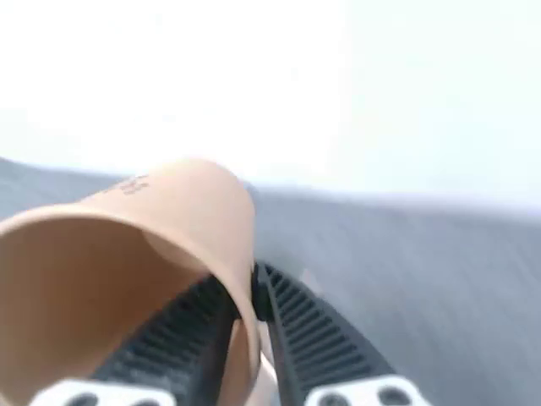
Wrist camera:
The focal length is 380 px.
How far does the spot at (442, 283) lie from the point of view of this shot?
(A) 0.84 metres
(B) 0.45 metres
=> (B) 0.45 metres
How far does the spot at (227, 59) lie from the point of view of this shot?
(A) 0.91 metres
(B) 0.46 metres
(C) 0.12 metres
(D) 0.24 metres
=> (B) 0.46 metres
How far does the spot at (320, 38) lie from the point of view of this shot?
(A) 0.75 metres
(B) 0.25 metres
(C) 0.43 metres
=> (C) 0.43 metres
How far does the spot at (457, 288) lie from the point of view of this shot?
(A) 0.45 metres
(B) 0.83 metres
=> (A) 0.45 metres
